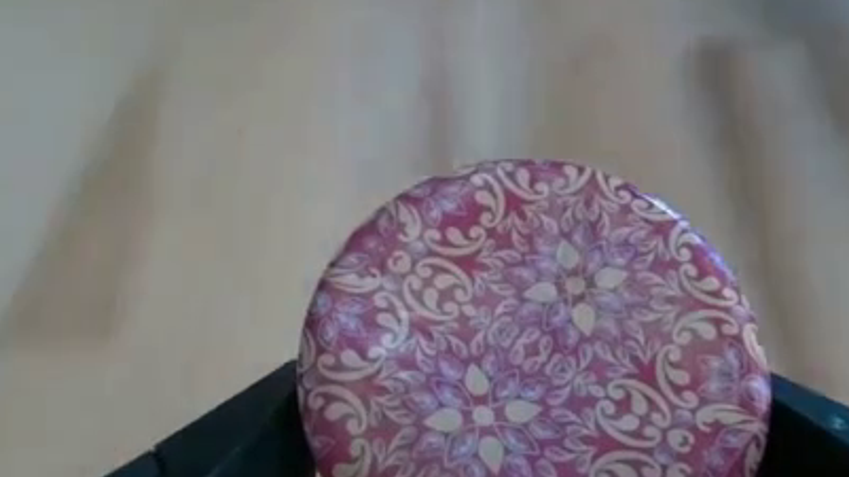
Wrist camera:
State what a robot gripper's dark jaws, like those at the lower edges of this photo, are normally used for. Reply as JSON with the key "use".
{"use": "grasping and holding objects"}

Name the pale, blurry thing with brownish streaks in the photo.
a light surface, seemingly wood

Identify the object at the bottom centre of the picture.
It is a round, glossy pink item with a cream and purple floral pattern.

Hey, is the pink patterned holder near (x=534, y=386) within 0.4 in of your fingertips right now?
Nope.

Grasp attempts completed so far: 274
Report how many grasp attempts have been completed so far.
274 grasp attempts

